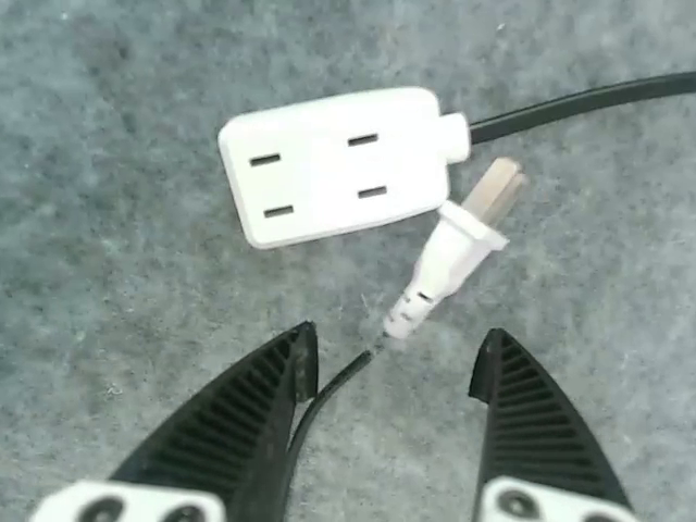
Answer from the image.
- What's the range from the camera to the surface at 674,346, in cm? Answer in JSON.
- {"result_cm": 15.2}
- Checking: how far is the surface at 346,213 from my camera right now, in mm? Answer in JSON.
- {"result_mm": 112}
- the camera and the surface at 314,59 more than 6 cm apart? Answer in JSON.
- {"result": true}
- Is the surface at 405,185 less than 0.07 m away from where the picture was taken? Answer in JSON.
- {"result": false}
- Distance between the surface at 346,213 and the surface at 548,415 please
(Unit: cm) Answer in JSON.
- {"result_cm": 6.0}
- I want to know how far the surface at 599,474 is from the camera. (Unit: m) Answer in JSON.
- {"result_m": 0.083}
